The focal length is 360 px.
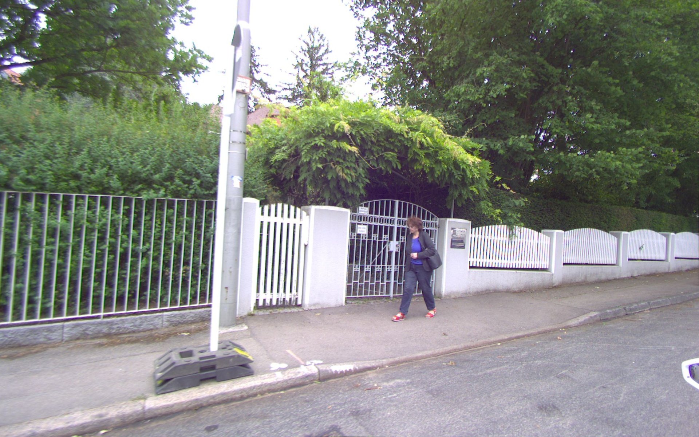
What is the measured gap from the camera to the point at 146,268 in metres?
4.84

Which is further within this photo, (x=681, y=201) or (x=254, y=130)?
(x=681, y=201)

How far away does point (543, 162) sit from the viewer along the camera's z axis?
8.94m

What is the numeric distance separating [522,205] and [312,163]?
622 centimetres

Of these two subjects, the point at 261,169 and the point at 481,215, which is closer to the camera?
the point at 261,169

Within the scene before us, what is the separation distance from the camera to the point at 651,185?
14.6 m

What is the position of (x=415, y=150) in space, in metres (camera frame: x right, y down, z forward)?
(1.11, -1.20, 6.33)

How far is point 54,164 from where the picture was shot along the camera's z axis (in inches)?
164

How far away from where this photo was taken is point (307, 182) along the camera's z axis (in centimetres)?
564

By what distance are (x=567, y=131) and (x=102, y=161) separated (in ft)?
29.0

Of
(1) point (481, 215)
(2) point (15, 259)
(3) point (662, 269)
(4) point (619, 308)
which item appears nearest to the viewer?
(2) point (15, 259)

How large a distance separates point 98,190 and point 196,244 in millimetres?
1353

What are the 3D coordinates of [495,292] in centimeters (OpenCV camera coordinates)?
(307, 147, 768)

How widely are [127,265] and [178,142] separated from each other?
1.75 metres

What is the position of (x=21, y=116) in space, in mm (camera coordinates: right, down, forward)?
(-3907, -1185, 4232)

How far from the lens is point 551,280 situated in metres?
8.99

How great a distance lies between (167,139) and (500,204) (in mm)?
7074

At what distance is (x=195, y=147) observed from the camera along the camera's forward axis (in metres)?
4.99

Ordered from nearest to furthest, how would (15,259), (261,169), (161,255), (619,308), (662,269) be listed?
(15,259) < (161,255) < (261,169) < (619,308) < (662,269)

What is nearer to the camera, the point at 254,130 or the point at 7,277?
the point at 7,277

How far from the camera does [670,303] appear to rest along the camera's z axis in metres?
7.66

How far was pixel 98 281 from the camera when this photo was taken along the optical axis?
16.0ft

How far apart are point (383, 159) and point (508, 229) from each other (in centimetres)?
386
